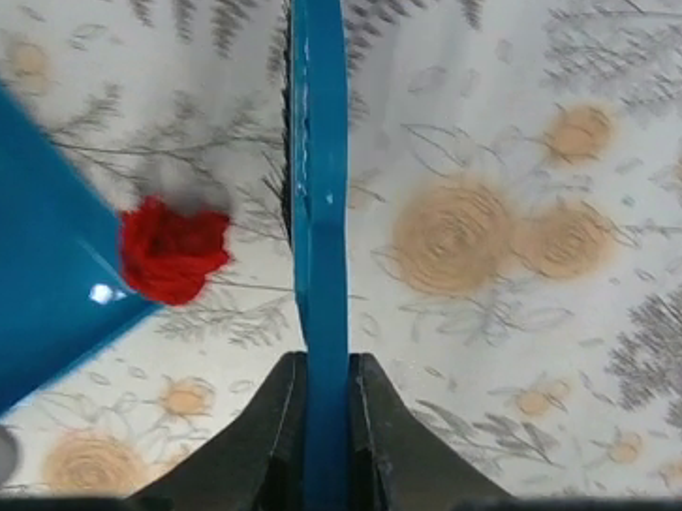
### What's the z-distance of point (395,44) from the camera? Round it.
24 cm

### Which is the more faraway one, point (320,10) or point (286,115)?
point (286,115)

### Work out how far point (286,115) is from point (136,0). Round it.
6 cm

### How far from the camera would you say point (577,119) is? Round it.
25 cm

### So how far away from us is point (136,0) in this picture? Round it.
23 cm

